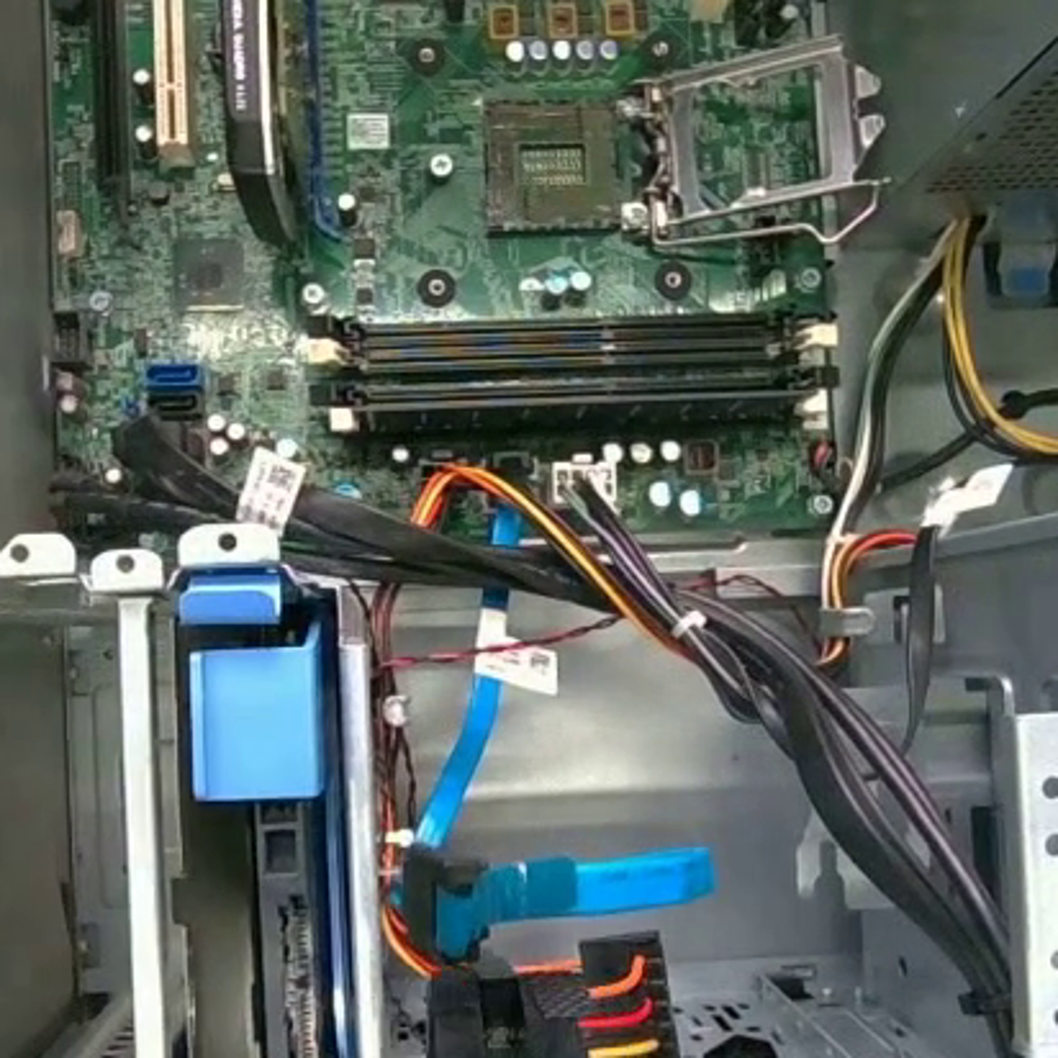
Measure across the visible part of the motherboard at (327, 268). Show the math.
True span ≈ 24.7 cm
Opposite edges: (55, 268), (828, 268)
Span in pixels = 828 - 55 = 773 px
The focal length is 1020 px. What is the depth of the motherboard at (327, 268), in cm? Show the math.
Distance = focal length · true span / span in pixels = 1020 · 24.7 / 773 = 32.6 cm
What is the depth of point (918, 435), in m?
0.34
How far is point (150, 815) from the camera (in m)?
0.18
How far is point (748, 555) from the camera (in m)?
0.34
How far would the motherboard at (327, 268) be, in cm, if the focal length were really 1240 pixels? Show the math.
Distance = focal length · true span / span in pixels = 1240 · 24.7 / 773 = 39.6 cm
